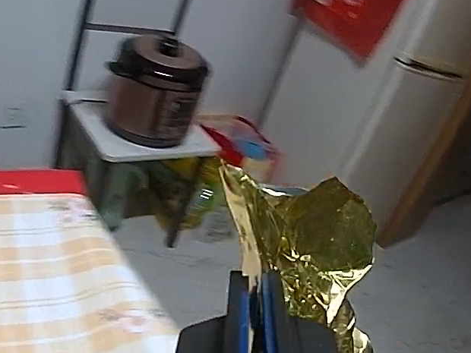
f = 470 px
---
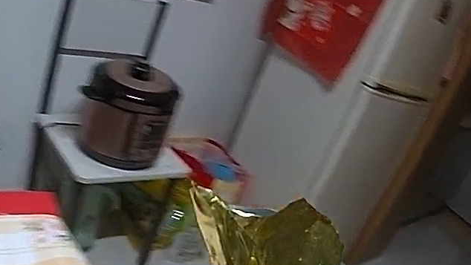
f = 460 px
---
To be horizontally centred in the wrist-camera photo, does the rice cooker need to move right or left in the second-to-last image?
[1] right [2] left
[1] right
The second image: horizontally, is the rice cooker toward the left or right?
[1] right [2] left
[2] left
